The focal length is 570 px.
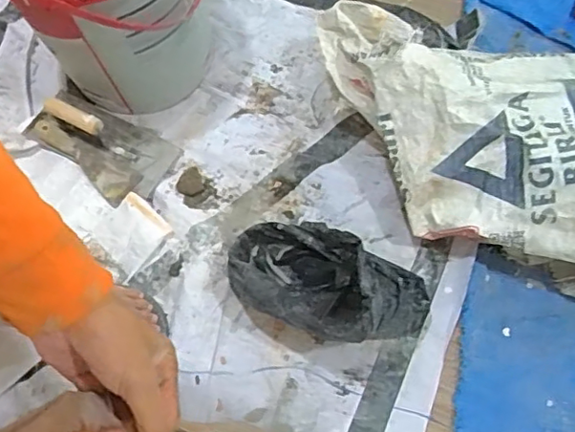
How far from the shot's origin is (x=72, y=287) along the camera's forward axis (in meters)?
0.340

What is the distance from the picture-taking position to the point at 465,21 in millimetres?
1014

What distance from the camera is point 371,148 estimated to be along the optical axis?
3.149ft

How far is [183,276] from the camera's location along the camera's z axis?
2.923 ft

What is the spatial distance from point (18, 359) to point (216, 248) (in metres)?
0.348

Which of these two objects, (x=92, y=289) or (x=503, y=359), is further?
(x=503, y=359)

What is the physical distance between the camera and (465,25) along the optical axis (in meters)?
1.016

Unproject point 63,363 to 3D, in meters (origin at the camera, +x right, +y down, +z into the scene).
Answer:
(-0.151, 0.099, 0.386)

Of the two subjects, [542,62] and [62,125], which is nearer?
[542,62]

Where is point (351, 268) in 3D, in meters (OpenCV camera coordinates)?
(0.095, 0.078, 0.857)

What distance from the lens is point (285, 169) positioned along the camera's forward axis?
38.08 inches

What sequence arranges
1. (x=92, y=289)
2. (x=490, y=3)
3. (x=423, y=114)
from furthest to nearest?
(x=490, y=3)
(x=423, y=114)
(x=92, y=289)

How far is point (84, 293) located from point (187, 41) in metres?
0.820

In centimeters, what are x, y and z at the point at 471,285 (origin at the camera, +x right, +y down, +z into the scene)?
(28.1, 10.6, 87.5)

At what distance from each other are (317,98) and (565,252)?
18.70 inches

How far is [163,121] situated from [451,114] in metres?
0.491

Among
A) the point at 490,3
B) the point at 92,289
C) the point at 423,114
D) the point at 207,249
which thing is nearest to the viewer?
the point at 92,289

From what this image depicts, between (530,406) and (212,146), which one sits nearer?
(530,406)

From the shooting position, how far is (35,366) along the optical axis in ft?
2.856

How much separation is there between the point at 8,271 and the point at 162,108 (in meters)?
0.736

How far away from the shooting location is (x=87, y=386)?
1.313 feet

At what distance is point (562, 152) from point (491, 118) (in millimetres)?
102

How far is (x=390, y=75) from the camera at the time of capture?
2.670ft
